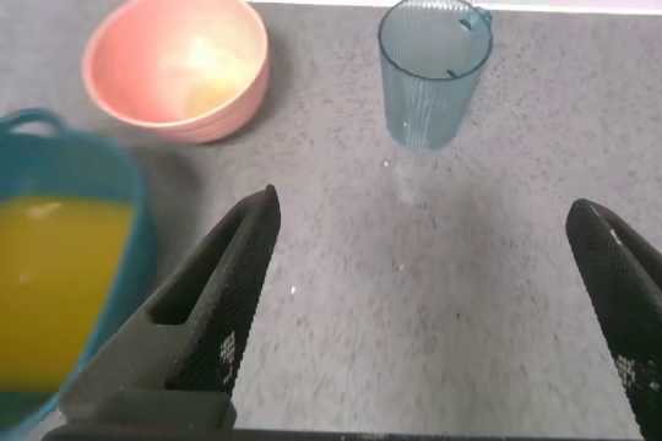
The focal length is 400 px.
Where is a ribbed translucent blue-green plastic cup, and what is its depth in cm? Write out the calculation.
Position in the image: (434, 31)
Edges: (383, 75), (479, 75)
Span in pixels = 479 - 383 = 96 px
Physical span ≈ 7.2 cm
Depth = focal length · physical span / span in pixels = 400 · 7.2 / 96 = 30.0 cm
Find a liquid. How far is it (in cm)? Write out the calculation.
Position in the image: (64, 233)
Edges: (66, 197), (66, 377)
Span in pixels = 377 - 197 = 180 px
Physical span ≈ 15.2 cm
Depth = focal length · physical span / span in pixels = 400 · 15.2 / 180 = 33.8 cm
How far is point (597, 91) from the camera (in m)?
0.407
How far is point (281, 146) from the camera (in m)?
0.380
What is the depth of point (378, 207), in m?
0.359
